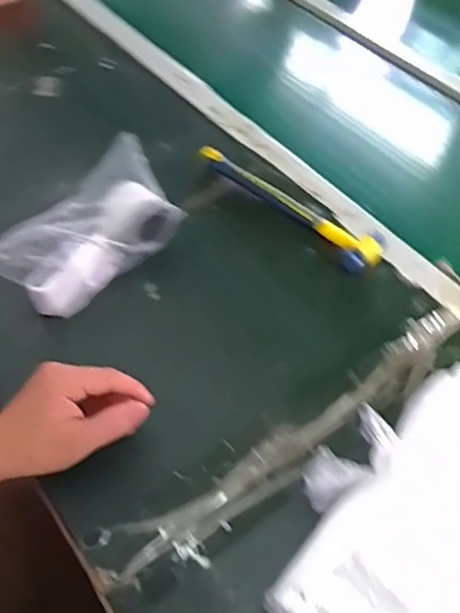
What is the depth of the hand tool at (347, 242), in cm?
67.4
